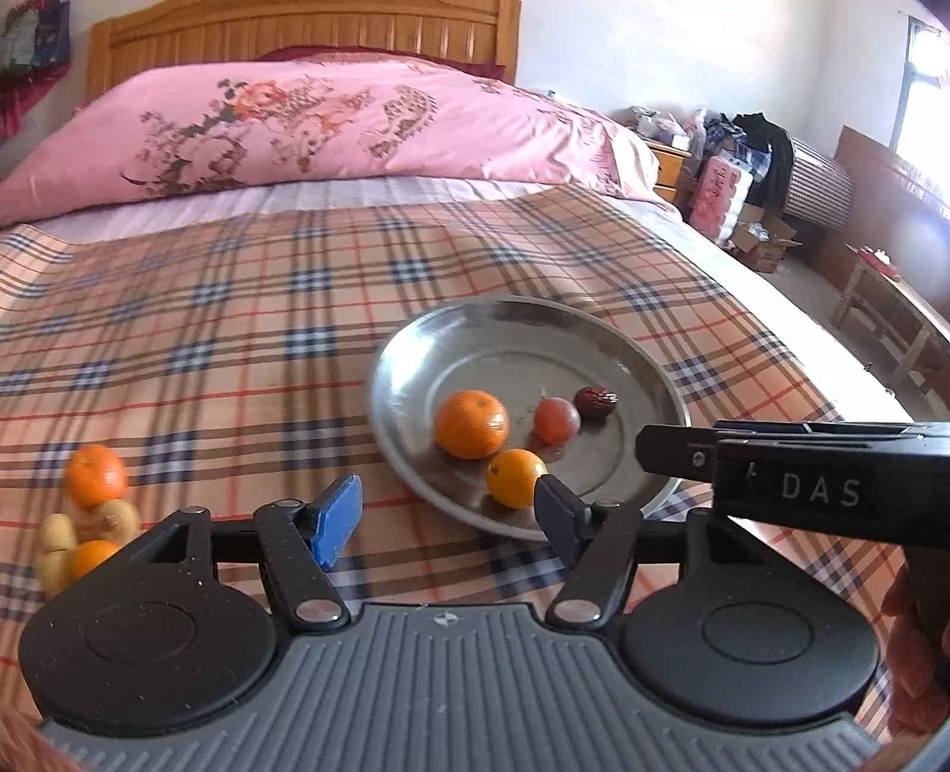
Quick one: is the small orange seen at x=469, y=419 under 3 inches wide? yes
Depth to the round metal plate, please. The round metal plate sits 13 inches from the camera.
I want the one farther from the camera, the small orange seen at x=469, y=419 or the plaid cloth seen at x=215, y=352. Out of the small orange seen at x=469, y=419 and the plaid cloth seen at x=215, y=352, the one further from the camera is the plaid cloth.
